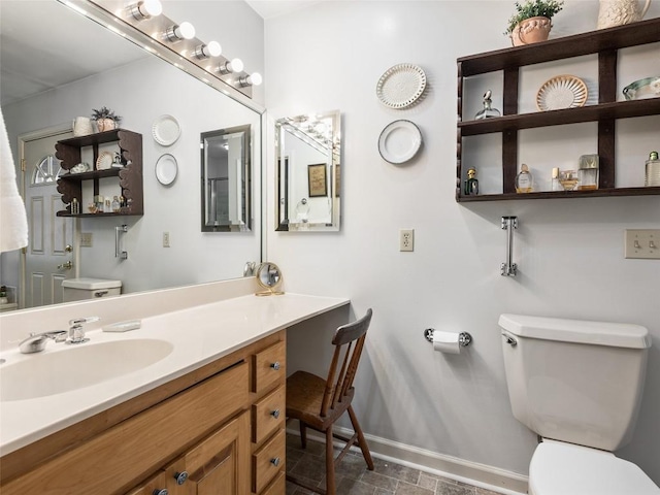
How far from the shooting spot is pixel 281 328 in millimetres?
1213

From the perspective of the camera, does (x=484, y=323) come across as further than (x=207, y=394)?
Yes

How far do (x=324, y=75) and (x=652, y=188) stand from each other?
5.08ft

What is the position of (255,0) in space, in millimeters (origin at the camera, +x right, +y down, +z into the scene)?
(-423, -1398, 1814)

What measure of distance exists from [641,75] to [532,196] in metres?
0.62

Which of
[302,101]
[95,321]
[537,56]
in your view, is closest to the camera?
[95,321]

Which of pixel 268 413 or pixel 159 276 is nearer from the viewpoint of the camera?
pixel 268 413

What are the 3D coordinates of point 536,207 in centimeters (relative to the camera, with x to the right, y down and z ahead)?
(89, -17, 138)

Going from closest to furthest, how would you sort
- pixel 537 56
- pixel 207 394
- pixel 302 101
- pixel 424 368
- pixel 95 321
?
pixel 207 394 < pixel 95 321 < pixel 537 56 < pixel 424 368 < pixel 302 101

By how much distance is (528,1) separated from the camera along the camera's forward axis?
129cm

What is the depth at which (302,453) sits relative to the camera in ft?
5.70

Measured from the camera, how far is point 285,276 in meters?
1.96

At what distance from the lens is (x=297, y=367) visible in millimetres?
1924

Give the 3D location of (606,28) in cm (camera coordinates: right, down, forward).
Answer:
(101, -80, 117)

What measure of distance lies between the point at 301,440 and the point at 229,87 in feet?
6.56

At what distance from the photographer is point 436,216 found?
1555 millimetres

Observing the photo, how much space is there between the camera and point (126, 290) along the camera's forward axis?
1282mm

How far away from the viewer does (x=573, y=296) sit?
4.40 ft

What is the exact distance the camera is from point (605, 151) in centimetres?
128

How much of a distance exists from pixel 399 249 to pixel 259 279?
858 millimetres

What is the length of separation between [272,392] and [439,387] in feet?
2.78

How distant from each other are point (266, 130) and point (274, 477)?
70.8 inches
